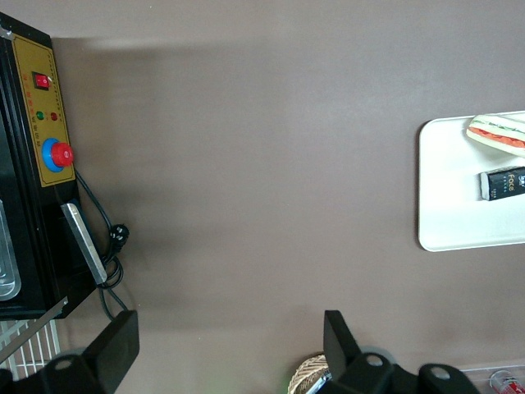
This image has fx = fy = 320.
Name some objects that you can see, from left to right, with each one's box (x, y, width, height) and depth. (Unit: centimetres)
- black toaster oven: [0, 13, 96, 306], 46.3 cm
- wicker basket: [288, 355, 40, 39], 63.1 cm
- white tray: [419, 117, 106, 134], 60.4 cm
- sandwich: [467, 115, 58, 43], 52.6 cm

